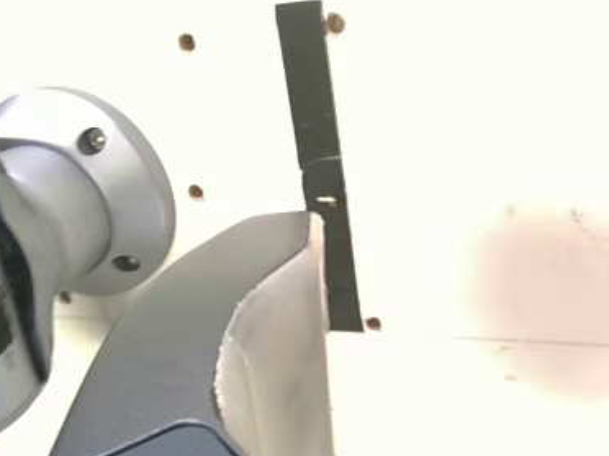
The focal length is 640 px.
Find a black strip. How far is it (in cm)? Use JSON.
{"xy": [300, 20], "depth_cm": 24.9}
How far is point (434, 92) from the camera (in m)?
0.247
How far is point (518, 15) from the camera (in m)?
0.227
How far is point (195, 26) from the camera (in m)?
0.262
